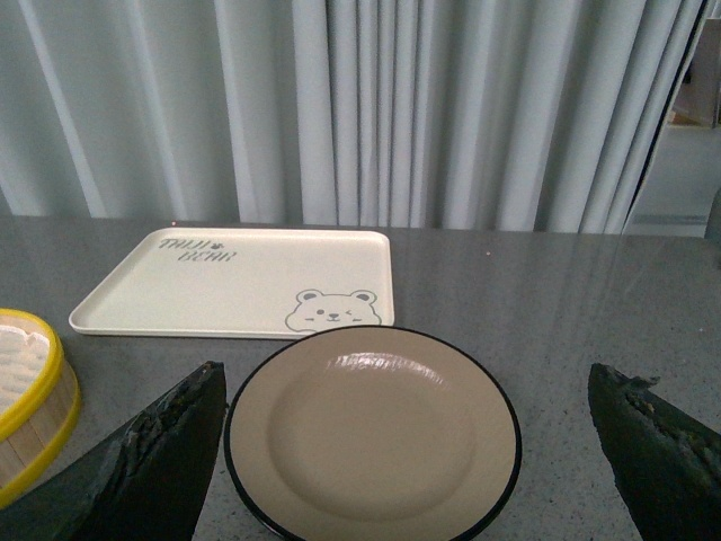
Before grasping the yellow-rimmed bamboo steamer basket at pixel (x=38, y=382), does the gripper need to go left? yes
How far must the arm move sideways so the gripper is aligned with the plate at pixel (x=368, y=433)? left by 2 mm
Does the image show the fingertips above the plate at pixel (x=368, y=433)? yes
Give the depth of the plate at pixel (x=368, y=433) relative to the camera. 370 mm
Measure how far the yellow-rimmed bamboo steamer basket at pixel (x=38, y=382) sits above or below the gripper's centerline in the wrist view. down by 178 mm
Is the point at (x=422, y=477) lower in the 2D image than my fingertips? yes
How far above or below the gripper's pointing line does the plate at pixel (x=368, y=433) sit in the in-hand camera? down by 228 mm
